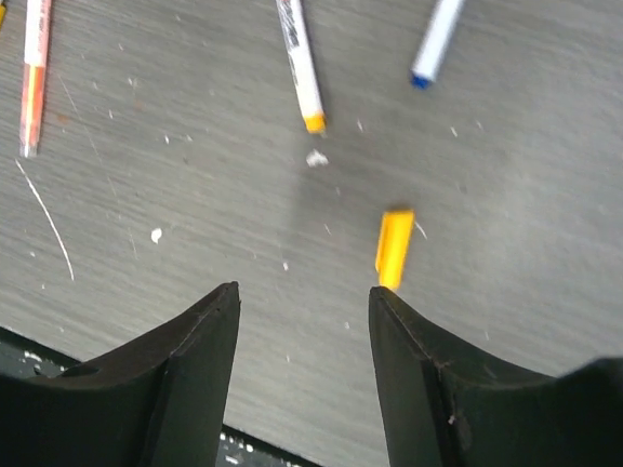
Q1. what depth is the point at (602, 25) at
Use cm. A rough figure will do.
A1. 18

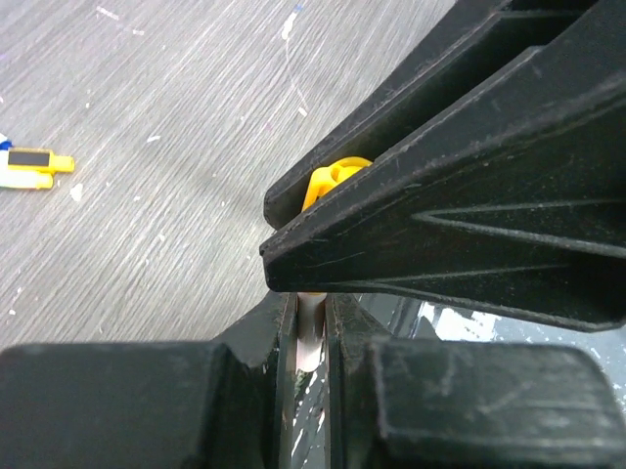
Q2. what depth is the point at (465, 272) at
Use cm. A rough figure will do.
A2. 9

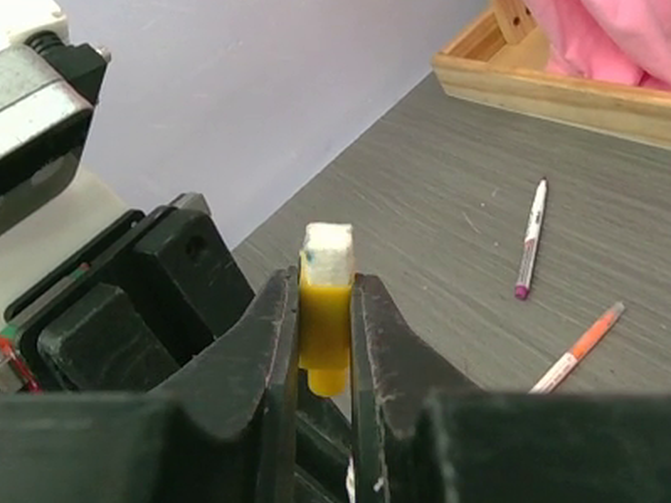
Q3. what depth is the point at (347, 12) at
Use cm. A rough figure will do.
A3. 81

